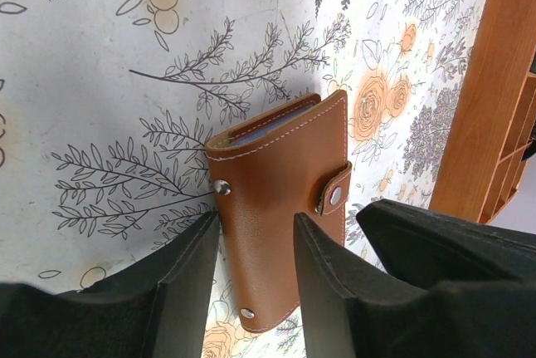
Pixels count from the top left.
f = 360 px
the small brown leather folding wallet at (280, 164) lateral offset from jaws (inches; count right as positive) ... 0.4
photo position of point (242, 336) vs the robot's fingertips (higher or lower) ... lower
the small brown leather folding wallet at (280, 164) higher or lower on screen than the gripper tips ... higher
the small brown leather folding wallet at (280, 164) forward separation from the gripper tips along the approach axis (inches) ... 0.5
